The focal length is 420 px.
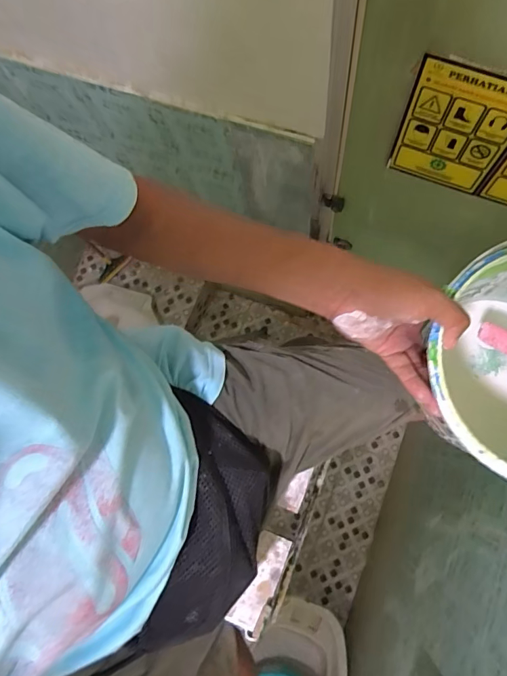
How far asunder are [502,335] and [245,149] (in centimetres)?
83.3

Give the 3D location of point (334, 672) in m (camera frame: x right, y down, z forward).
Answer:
(0.316, 1.247, 1.613)

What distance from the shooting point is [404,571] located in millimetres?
1487

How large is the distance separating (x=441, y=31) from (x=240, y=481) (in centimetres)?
70.4

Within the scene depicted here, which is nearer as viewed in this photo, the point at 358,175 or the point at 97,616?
the point at 97,616

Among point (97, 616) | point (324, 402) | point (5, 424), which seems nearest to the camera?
point (5, 424)

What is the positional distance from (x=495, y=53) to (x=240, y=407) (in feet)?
2.14

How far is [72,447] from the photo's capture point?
28.3 cm

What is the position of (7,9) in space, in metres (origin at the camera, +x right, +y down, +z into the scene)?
(-0.489, -0.666, 0.866)

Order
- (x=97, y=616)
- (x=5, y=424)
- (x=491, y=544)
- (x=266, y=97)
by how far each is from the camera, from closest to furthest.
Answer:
(x=5, y=424)
(x=97, y=616)
(x=266, y=97)
(x=491, y=544)

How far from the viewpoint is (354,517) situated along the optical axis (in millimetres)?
2138

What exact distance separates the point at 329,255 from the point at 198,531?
27.6 cm

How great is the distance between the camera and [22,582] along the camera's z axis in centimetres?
29.6

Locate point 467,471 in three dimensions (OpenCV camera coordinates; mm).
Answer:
(601, 369, 1134)

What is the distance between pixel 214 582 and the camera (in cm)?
39.4

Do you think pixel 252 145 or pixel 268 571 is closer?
pixel 268 571

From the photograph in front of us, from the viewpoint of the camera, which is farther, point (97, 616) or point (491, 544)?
point (491, 544)

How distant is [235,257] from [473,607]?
1085 millimetres

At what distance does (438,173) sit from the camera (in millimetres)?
878

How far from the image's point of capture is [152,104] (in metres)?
0.99

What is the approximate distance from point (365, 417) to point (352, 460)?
1.84m

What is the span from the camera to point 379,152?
0.91 meters

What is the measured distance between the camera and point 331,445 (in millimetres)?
488
